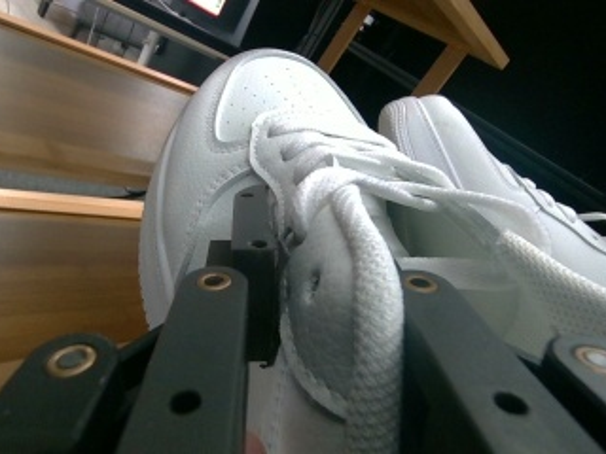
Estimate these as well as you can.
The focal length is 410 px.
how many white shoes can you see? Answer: there are two white shoes.
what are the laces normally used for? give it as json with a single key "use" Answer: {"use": "tightening and fastening a shoe on the foot"}
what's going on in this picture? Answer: a dark gripper is up close to a pair of white lace-up sneakers, with wooden furniture and a dark area behind them.
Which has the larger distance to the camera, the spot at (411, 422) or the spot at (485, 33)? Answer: The spot at (485, 33).
